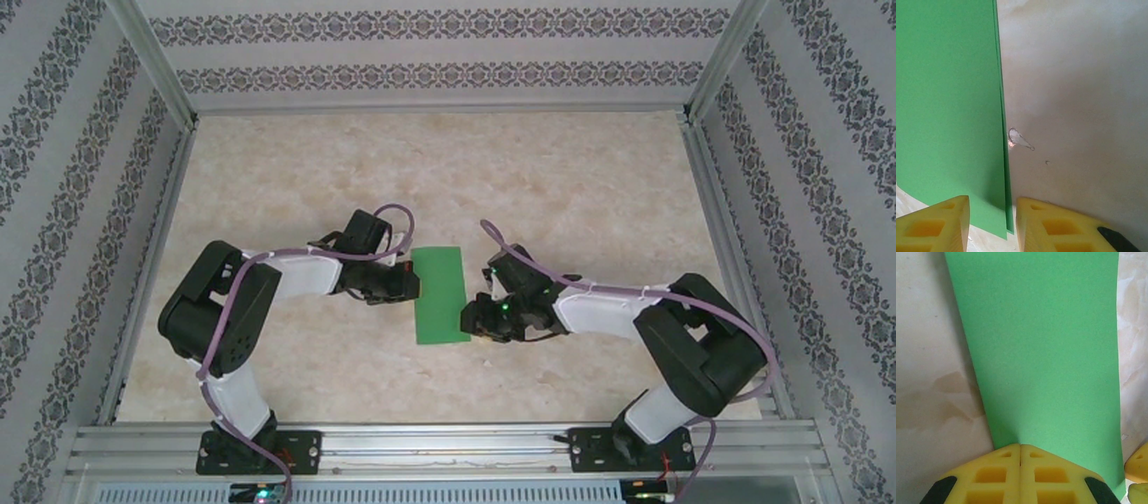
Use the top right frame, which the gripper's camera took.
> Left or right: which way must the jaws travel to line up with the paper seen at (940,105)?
left
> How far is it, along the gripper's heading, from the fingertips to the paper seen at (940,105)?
about 2.9 centimeters
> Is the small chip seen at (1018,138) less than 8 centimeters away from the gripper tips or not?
yes
